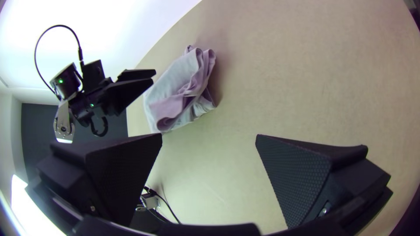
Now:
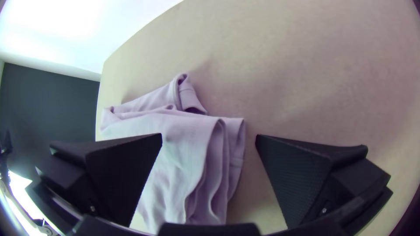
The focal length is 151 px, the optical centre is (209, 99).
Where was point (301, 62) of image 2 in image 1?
[226, 24]
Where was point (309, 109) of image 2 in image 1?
[231, 35]
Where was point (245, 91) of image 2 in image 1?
[212, 42]
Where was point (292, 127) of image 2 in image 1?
[228, 43]
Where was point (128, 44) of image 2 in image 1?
[150, 55]
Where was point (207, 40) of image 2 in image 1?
[195, 33]
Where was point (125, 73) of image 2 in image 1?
hidden
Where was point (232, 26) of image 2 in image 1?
[203, 24]
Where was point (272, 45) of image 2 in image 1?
[217, 24]
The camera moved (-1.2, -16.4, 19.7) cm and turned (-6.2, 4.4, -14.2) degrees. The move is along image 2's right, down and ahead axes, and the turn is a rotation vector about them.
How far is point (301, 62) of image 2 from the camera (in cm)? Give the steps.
Match in image 1: (226, 24)
Lens distortion: too large to triangulate
Estimated depth: about 10.0 cm
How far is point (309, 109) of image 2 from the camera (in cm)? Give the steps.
Match in image 1: (231, 35)
Lens distortion: too large to triangulate
Estimated depth: about 9.3 cm
